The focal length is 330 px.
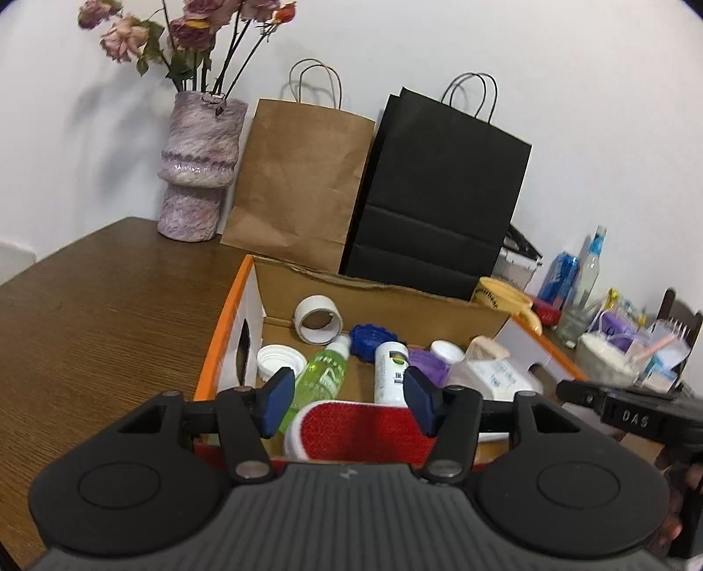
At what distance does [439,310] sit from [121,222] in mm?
554

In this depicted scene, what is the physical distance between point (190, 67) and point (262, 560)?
554 millimetres

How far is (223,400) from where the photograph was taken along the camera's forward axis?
3.61 inches

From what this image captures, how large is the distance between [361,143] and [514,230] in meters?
0.31

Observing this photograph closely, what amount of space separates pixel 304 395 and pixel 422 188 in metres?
0.39

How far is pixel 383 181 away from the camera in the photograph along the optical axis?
480mm

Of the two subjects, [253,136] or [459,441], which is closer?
[459,441]

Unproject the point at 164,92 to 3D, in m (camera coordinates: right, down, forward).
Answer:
(-0.355, -0.386, 0.469)

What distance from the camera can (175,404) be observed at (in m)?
0.08

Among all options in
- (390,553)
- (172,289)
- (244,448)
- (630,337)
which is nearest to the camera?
(390,553)

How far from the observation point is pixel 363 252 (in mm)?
517

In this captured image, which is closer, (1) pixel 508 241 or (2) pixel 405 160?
(2) pixel 405 160

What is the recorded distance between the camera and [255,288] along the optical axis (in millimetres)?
300

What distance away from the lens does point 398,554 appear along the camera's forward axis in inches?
1.47

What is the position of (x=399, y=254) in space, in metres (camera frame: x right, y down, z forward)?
(0.080, -0.060, 0.522)

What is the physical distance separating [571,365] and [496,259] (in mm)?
292

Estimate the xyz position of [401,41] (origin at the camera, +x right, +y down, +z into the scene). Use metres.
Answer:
(0.097, -0.468, 0.475)

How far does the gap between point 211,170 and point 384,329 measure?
1.147 ft

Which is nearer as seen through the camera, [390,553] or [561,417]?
[390,553]

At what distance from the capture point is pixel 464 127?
0.45 metres

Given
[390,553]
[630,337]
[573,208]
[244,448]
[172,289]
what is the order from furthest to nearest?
[573,208] > [630,337] > [172,289] > [244,448] > [390,553]

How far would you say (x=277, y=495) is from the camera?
51 mm

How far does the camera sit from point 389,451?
0.16 m
